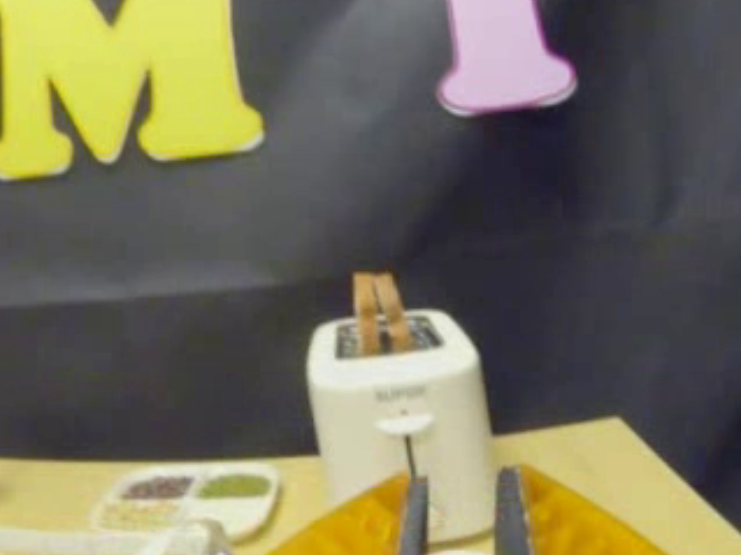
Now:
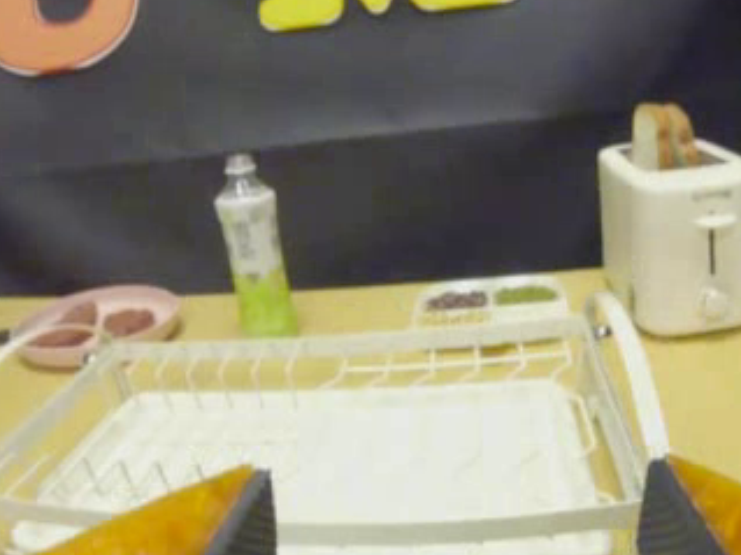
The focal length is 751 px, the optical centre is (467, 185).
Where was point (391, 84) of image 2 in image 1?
[120, 242]
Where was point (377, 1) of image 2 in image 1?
[107, 148]
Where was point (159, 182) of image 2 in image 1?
out of view
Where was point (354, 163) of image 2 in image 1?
[80, 328]
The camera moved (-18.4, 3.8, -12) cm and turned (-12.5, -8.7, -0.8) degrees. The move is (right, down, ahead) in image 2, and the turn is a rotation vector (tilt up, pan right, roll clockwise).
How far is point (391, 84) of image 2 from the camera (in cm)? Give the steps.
Match in image 1: (120, 242)
Lens distortion: too large to triangulate
Estimated depth: about 95.7 cm
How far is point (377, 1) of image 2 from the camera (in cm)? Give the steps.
Match in image 1: (107, 148)
Lens distortion: too large to triangulate
Estimated depth: about 93.6 cm
